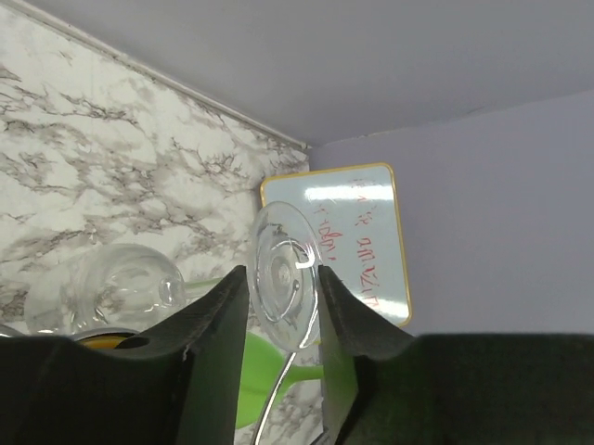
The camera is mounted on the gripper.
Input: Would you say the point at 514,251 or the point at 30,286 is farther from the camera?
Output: the point at 514,251
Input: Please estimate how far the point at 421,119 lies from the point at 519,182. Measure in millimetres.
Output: 246 millimetres
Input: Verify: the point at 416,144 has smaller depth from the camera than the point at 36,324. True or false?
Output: false
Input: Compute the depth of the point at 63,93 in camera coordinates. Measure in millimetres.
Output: 419 millimetres
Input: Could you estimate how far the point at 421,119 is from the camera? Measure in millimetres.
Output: 822 millimetres
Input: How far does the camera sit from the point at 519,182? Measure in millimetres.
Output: 755 millimetres
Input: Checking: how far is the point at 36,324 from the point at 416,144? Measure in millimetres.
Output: 798 millimetres
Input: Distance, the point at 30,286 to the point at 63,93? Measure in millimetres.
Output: 224 millimetres
